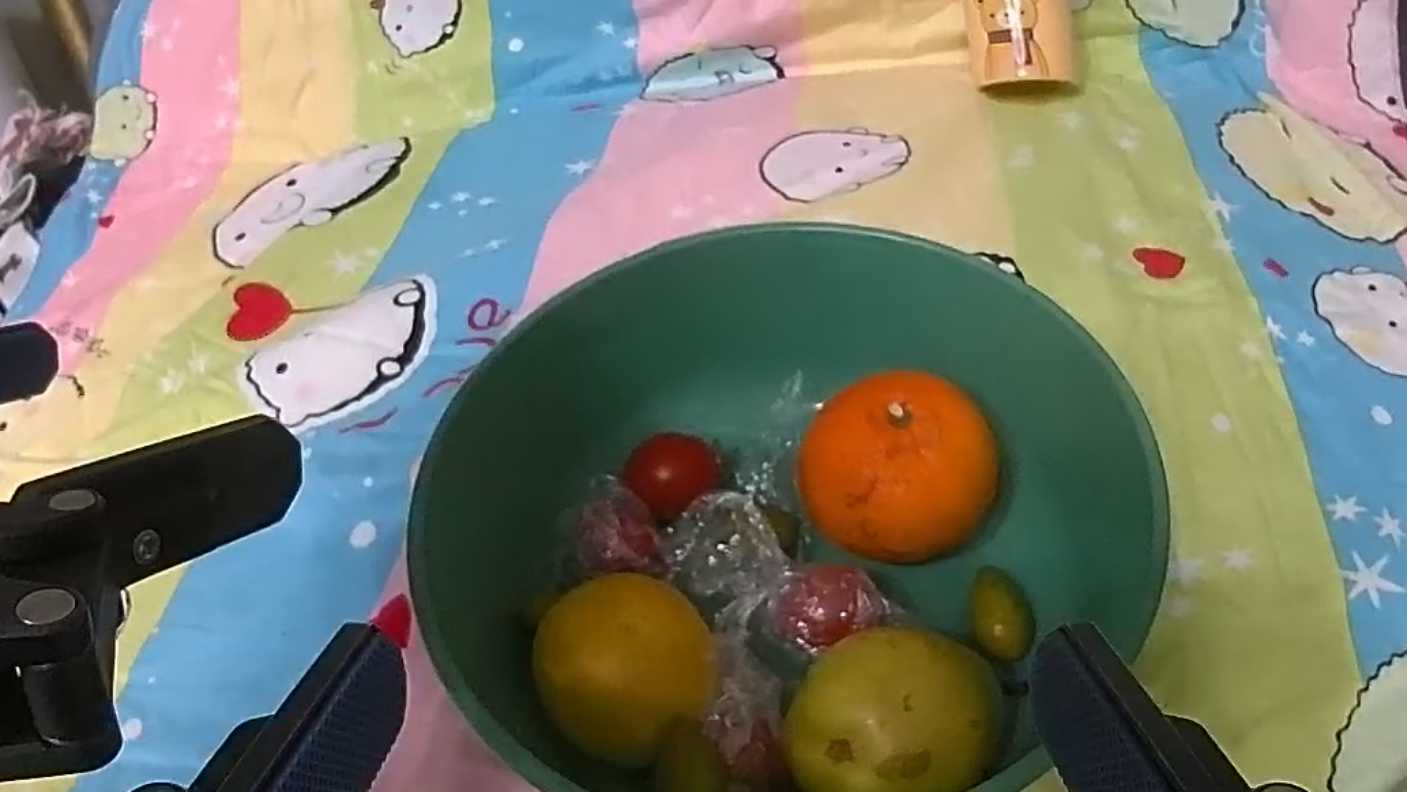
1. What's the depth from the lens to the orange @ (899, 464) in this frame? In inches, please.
10
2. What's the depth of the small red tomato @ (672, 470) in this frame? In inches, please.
11
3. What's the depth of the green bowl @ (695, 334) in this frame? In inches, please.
12
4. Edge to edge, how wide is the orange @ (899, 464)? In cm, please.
6
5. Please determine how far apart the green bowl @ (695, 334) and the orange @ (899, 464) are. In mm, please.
93
